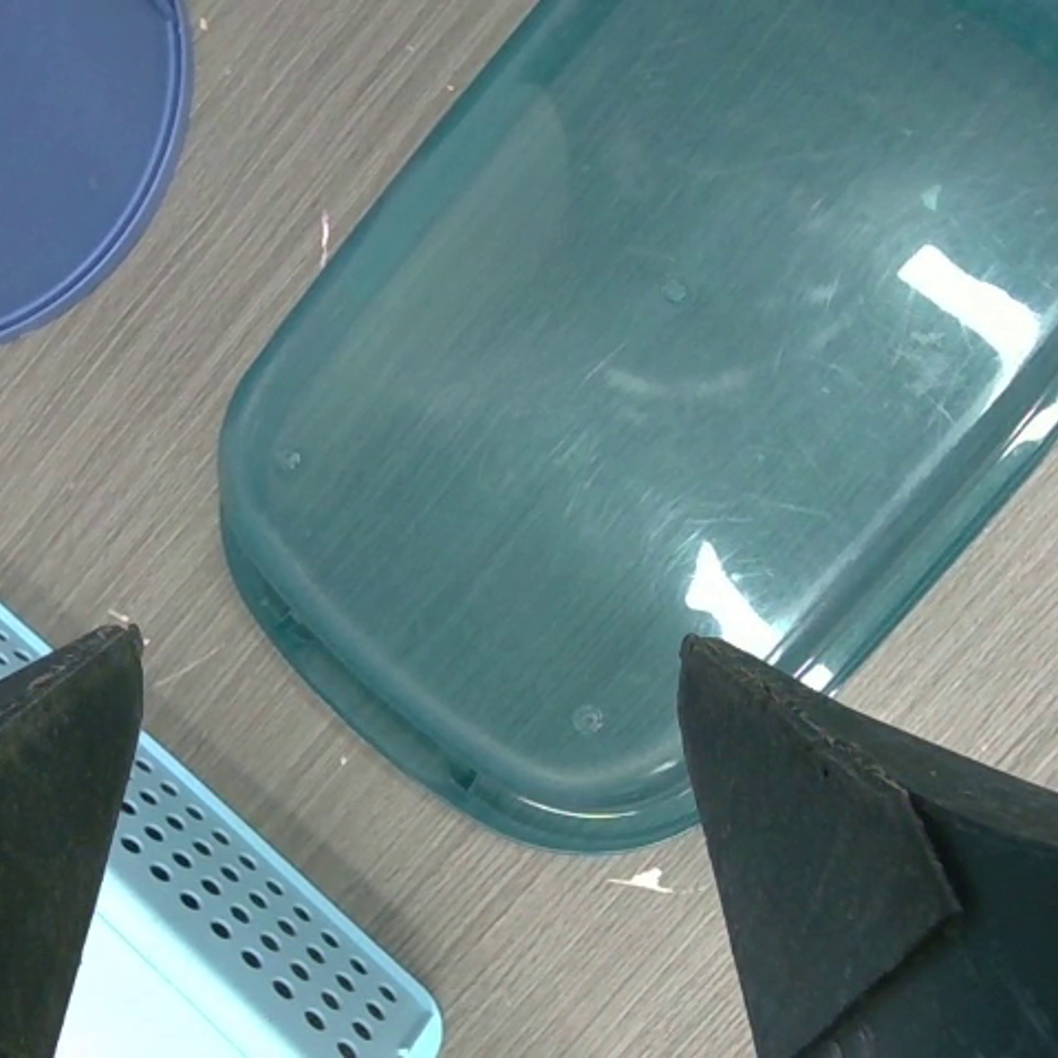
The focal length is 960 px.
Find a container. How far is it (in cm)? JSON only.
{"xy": [757, 270], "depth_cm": 27.7}
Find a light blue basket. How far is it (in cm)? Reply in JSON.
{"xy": [239, 970], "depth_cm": 32.0}
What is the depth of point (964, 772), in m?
0.090
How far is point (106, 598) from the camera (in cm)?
42.0
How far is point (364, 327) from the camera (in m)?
0.303
